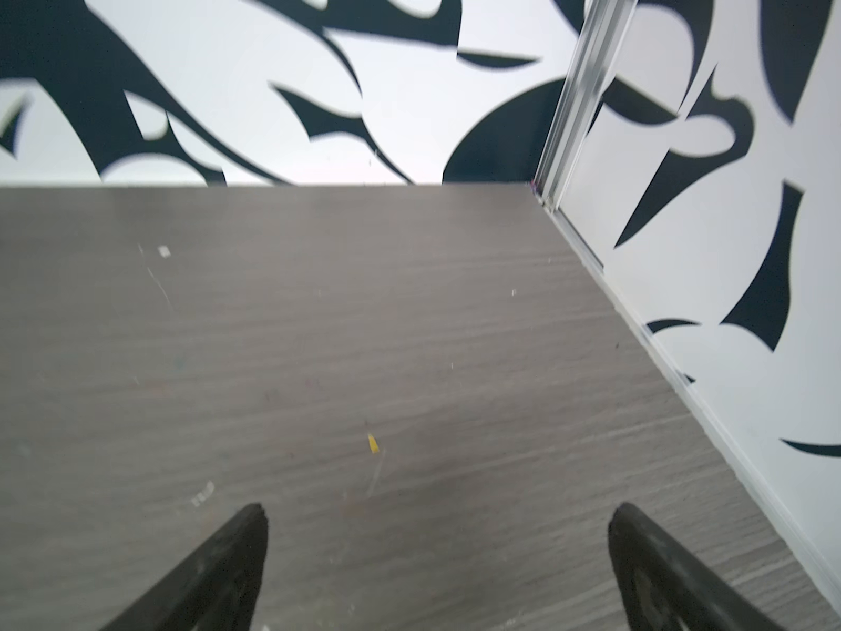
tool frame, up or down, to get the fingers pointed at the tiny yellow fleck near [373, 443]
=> down
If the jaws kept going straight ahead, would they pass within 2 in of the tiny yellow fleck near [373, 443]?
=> no
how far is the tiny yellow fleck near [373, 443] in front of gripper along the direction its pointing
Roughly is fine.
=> 4 in
